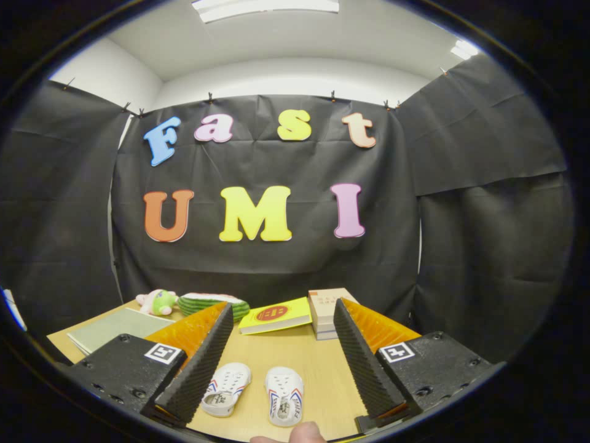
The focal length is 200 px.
As for point (187,90) and point (176,303), the farther away is point (187,90).
Given point (138,154) and point (179,99), the farther one from the lens is point (179,99).
The distance between the lens and point (229,275) is 89.7 centimetres.
Taking depth into account, point (187,90) and point (179,99) are 12.3 centimetres apart.
By my estimate, point (319,274) is 97.5 centimetres from the camera.
The straight-line distance between point (176,303) and point (311,275) is 67.2 centimetres.
